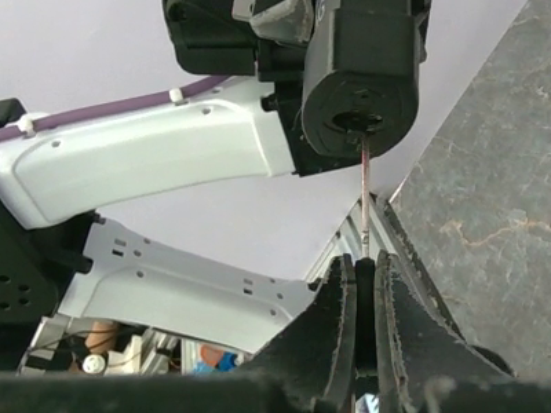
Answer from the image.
The camera's distance to point x=208, y=306 is greater than its distance to point x=110, y=153 by 9.8 centimeters.
Between point x=513, y=147 and point x=295, y=382, the one that lies farther from the camera is point x=513, y=147.
The camera is separated from point x=288, y=244 by 87.4 centimeters.
A straight line from point x=208, y=306 to point x=320, y=351 would be 39.8 centimeters long.
Comparing how far point x=320, y=351 and point x=503, y=229 are from the camera, the nearer is point x=320, y=351.
